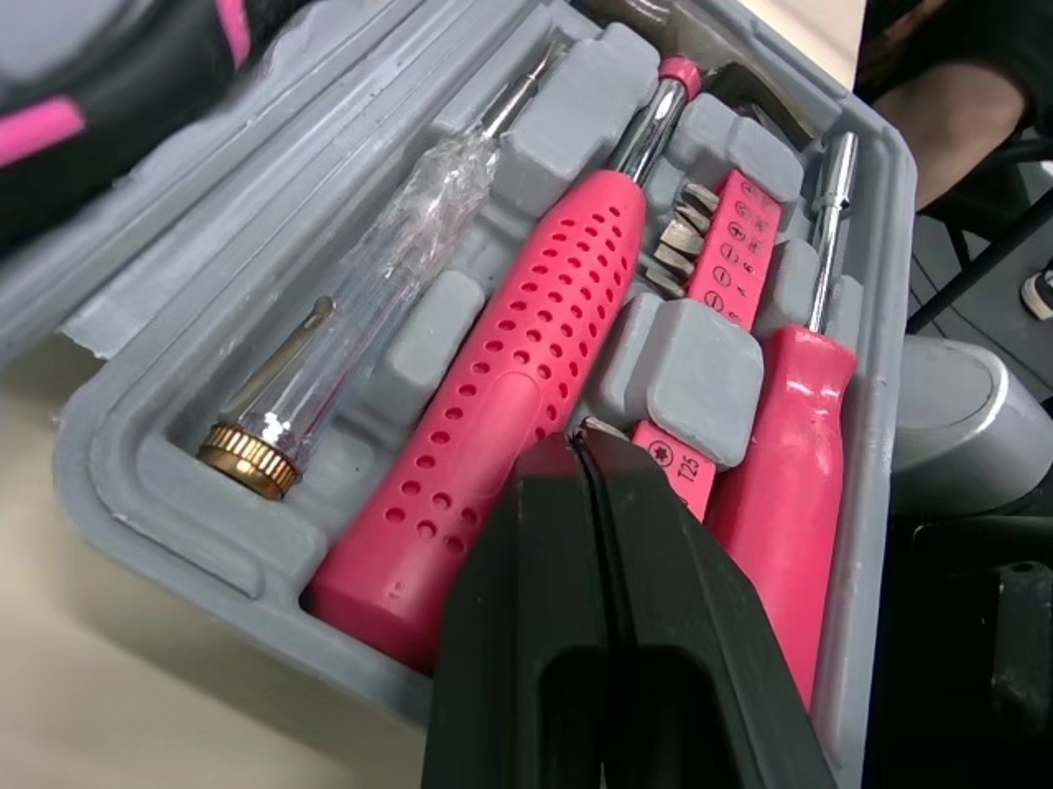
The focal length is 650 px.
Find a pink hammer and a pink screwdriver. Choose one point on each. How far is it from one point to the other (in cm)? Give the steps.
Pink hammer: pixel (527, 364), depth: about 10.6 cm
Pink screwdriver: pixel (790, 477), depth: about 11.9 cm
Offset in the image plane: about 5.3 cm
Depth offset = 11.9 - 10.6 = 1.3 cm
Total distance = sqrt(offset in the image plane^2 + depth offset^2) = sqrt(5.3^2 + 1.3^2) = 5.5 cm
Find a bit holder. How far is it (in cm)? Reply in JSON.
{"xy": [716, 280], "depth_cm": 13.6}
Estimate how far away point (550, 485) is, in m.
0.079
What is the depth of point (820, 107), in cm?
18.7
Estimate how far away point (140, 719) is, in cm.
8.4
